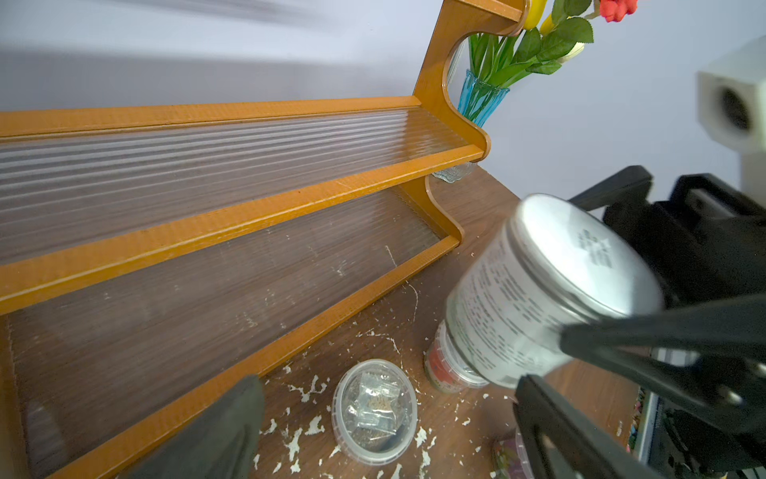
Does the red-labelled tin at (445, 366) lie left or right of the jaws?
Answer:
right
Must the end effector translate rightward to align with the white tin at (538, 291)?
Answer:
yep
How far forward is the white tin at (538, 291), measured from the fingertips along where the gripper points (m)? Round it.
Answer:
approximately 0.04 m
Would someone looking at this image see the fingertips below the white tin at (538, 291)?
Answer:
yep
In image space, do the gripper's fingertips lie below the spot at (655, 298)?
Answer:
yep
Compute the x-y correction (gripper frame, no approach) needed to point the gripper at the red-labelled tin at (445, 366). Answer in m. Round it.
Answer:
right by 0.06 m / down by 0.14 m
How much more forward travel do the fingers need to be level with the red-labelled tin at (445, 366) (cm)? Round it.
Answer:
approximately 12 cm
